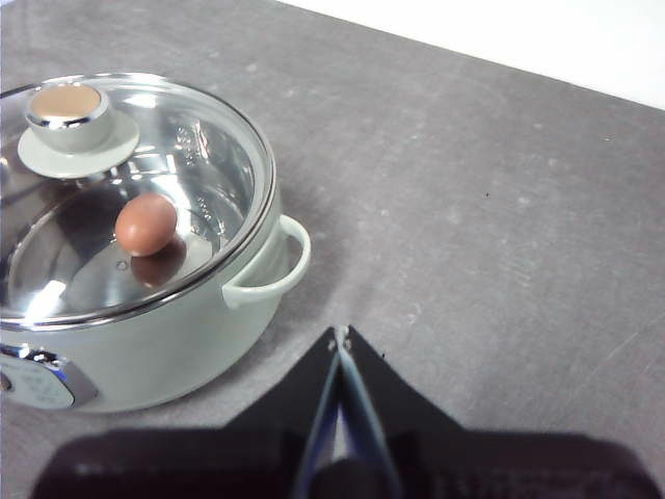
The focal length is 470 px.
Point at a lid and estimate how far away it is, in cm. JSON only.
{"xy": [197, 153], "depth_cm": 39.9}
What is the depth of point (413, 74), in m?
0.68
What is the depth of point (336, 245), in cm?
46.9
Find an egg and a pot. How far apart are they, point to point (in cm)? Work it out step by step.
Egg: pixel (147, 220), depth ~ 36.4 cm
Pot: pixel (109, 330), depth ~ 25.9 cm
Gap in the image plane ~ 7.0 cm
Depth gap = 36.4 - 25.9 = 10.5 cm
Straight-line distance = sqrt(gap in the image plane**2 + depth gap**2) = sqrt(7.0**2 + 10.5**2) = 12.6 cm
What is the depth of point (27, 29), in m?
0.70
